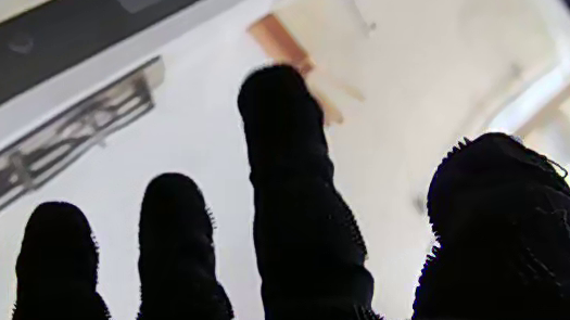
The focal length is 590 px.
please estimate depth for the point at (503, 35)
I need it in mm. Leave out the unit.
967
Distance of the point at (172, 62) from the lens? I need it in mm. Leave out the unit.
602
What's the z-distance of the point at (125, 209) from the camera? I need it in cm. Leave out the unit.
53
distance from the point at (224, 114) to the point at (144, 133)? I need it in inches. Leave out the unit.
4
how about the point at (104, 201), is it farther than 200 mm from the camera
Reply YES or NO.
YES
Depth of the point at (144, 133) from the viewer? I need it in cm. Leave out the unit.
56
